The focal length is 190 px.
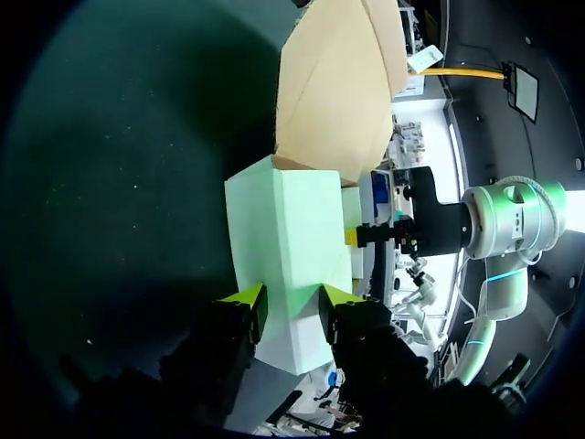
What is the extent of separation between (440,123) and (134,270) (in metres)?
5.61

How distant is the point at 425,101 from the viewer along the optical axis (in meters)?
3.25

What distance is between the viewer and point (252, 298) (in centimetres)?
8.7

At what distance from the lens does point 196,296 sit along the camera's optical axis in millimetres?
92

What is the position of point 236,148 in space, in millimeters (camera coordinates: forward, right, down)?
(124, -40, -45)

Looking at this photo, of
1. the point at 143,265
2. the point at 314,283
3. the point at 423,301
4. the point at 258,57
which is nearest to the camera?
the point at 143,265

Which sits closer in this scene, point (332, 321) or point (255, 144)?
point (332, 321)

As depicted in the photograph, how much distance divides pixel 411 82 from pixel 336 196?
4517 millimetres

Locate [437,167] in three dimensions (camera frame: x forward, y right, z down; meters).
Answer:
(3.663, 3.497, -1.135)

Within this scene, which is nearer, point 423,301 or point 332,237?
point 332,237

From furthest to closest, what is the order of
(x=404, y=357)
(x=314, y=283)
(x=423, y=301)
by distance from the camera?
(x=423, y=301), (x=314, y=283), (x=404, y=357)

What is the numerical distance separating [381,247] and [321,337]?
3.962ft

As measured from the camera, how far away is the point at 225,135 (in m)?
0.12

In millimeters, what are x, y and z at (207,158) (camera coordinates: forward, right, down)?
(104, -51, -33)

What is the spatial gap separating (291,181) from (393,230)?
0.18 m

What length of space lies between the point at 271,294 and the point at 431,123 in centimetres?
549.0

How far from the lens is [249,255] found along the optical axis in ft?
0.36

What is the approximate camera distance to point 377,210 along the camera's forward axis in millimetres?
4288

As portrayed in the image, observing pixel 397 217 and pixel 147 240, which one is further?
pixel 397 217

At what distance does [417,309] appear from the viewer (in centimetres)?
109.2

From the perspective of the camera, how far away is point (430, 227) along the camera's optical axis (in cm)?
18.8

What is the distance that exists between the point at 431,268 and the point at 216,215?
201.55 inches

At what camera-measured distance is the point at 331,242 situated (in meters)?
0.12
